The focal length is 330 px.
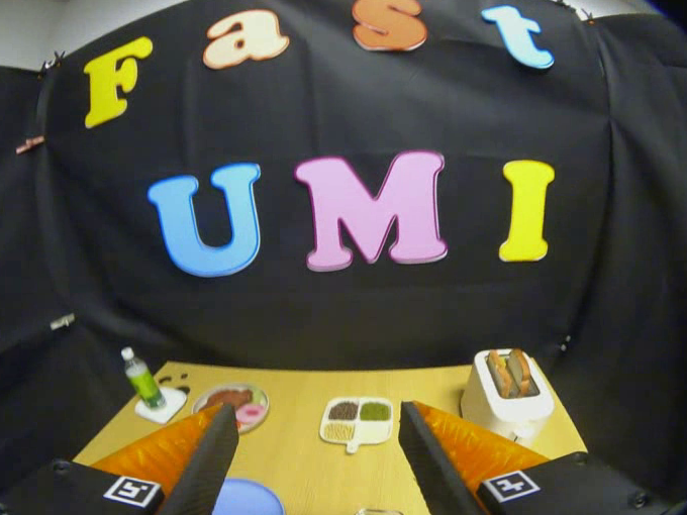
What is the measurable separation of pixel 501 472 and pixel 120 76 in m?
1.207

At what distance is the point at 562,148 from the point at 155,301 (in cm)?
129.5

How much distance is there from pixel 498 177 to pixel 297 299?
25.30 inches

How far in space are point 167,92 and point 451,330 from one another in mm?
1107

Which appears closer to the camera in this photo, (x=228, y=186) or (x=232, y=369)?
(x=228, y=186)

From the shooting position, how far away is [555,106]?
697mm

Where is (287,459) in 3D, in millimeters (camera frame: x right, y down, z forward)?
(-107, 469, 545)

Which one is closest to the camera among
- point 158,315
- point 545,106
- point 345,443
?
point 345,443

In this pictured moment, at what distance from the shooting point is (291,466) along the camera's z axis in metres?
0.527

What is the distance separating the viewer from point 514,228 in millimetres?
798

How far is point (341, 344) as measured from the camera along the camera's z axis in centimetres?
89.5

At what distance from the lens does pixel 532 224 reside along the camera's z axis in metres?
0.792

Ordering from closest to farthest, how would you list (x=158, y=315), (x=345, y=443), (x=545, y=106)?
1. (x=345, y=443)
2. (x=545, y=106)
3. (x=158, y=315)

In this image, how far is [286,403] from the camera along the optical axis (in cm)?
74.4

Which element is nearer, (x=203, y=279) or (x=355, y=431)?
(x=355, y=431)

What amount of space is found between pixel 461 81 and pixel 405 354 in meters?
0.873

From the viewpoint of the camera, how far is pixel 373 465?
20.41 inches

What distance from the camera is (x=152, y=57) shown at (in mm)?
684

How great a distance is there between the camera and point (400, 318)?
0.868 meters

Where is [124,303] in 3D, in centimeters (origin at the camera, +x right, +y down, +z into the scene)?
(-69.9, 15.7, 88.7)

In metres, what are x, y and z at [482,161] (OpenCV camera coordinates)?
(0.351, -0.282, 0.753)

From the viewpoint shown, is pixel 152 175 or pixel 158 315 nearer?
pixel 152 175

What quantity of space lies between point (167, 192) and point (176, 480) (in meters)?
0.880
